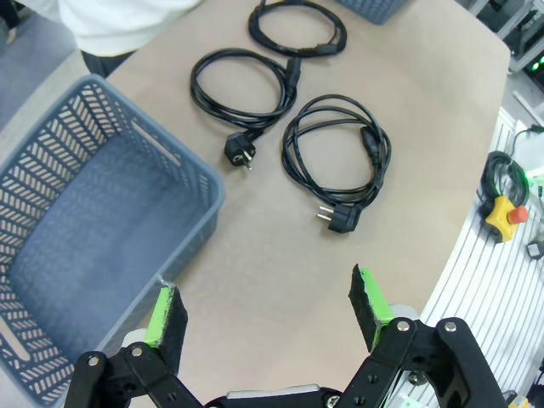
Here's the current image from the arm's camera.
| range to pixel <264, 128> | 41.3 centimeters |
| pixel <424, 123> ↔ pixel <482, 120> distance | 16.1 centimeters |
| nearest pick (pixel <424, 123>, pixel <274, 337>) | pixel <274, 337> |
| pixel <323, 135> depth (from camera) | 43.4 centimeters |
